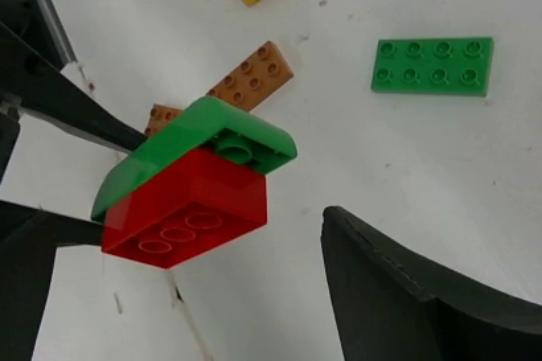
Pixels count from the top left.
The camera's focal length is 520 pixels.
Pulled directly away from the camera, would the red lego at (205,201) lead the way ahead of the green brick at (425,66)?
no
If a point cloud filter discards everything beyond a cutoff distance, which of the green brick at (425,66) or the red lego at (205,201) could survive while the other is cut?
the red lego
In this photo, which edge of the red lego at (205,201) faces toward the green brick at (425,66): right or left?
right
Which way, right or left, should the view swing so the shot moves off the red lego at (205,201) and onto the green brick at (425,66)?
right
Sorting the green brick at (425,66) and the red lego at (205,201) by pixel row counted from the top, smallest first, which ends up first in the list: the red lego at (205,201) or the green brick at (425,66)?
the green brick
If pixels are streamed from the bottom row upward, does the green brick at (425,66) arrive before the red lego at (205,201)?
no
